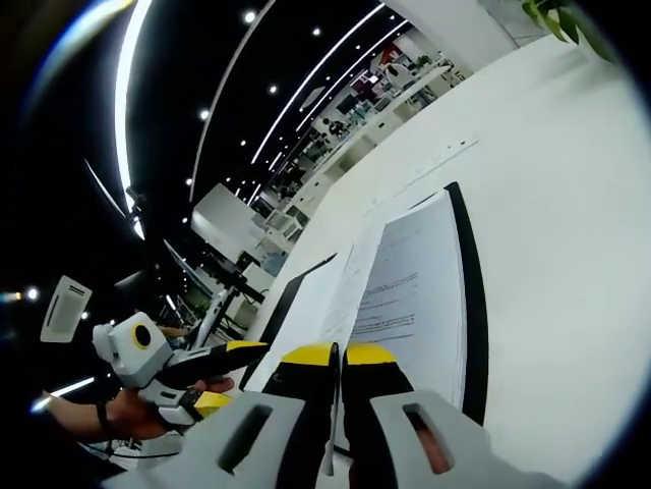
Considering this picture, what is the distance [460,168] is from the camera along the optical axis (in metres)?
0.263

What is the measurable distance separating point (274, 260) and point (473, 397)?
4.120 m

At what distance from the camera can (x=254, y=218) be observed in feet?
12.795

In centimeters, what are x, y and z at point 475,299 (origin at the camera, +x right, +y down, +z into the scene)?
(11.1, 3.9, 13.9)

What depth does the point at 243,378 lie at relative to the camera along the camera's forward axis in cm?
39.9

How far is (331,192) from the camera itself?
41.15 inches

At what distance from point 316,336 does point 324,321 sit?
2.5cm

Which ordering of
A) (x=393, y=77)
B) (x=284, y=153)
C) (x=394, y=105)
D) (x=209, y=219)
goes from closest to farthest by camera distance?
1. (x=394, y=105)
2. (x=393, y=77)
3. (x=209, y=219)
4. (x=284, y=153)

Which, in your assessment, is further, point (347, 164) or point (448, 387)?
point (347, 164)

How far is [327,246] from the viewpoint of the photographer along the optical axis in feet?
1.737

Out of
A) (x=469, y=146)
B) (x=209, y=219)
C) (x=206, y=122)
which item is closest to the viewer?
(x=469, y=146)

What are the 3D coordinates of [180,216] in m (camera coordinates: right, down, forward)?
(-3.531, -0.760, 4.014)

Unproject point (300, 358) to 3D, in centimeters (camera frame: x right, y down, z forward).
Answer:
(-1.5, 4.8, 8.6)

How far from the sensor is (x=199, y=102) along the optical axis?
219.6 centimetres

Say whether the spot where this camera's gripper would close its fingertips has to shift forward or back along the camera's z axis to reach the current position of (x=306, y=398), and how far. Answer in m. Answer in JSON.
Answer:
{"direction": "back", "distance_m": 0.066}

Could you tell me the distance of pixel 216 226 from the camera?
13.592 feet

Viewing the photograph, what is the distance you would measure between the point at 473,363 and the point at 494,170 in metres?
0.221

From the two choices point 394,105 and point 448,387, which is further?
point 394,105

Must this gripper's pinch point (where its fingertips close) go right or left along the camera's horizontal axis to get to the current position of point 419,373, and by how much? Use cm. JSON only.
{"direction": "right", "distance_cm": 5.8}

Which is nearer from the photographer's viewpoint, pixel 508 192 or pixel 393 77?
pixel 508 192

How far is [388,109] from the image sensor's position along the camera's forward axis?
2046 mm

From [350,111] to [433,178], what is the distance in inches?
227.78

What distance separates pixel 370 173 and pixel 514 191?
54.5 cm

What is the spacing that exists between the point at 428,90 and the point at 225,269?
190.34 inches

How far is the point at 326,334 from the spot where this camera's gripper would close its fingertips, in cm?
14.5

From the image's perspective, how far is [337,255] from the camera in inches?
16.60

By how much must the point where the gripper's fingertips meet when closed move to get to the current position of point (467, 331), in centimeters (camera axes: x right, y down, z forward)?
(9.4, -0.2, 0.2)
